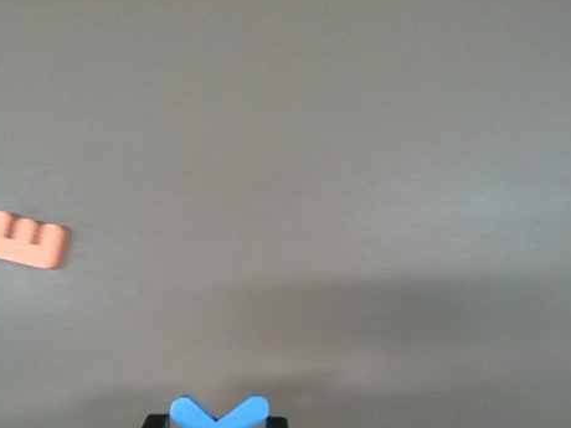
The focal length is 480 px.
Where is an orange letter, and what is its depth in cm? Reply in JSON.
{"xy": [9, 240], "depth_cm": 20.8}
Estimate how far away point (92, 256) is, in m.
0.218
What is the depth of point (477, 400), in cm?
22.9
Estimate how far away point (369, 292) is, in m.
0.226
